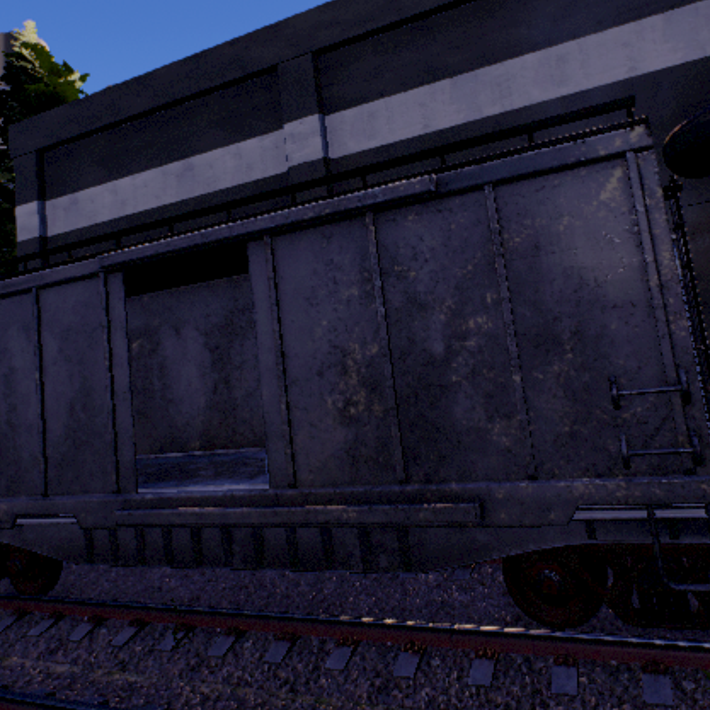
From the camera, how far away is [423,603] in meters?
7.14

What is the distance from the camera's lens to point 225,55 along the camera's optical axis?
12529 mm

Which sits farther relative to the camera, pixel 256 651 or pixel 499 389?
pixel 256 651

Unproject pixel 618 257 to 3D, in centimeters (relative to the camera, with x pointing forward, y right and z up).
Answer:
(478, 245, 90)

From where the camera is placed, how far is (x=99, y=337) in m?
7.72

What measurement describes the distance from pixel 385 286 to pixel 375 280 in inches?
5.2

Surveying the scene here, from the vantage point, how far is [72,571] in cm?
1064

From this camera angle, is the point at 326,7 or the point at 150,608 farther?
the point at 326,7

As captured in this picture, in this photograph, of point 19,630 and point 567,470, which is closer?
point 567,470

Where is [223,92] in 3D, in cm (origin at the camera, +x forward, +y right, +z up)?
(1291, -320, 646)

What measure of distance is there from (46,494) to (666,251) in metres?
8.34

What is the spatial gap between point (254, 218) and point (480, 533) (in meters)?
4.22

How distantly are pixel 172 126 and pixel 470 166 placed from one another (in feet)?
35.9

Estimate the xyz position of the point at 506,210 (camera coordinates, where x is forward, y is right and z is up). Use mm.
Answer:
(5207, 1526, 1459)

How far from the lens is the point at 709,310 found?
345 inches

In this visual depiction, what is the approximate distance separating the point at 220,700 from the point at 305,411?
291 centimetres

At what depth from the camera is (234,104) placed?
12795mm

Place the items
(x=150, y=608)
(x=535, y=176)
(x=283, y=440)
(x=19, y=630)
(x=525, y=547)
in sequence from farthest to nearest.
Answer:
1. (x=19, y=630)
2. (x=150, y=608)
3. (x=283, y=440)
4. (x=525, y=547)
5. (x=535, y=176)

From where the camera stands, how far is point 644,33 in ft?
28.9

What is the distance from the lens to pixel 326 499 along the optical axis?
6.25 metres

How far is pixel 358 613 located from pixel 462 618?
1.31 meters

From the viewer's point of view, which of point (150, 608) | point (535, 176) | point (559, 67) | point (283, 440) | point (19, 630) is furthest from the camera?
point (559, 67)

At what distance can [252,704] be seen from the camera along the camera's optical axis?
5927 mm
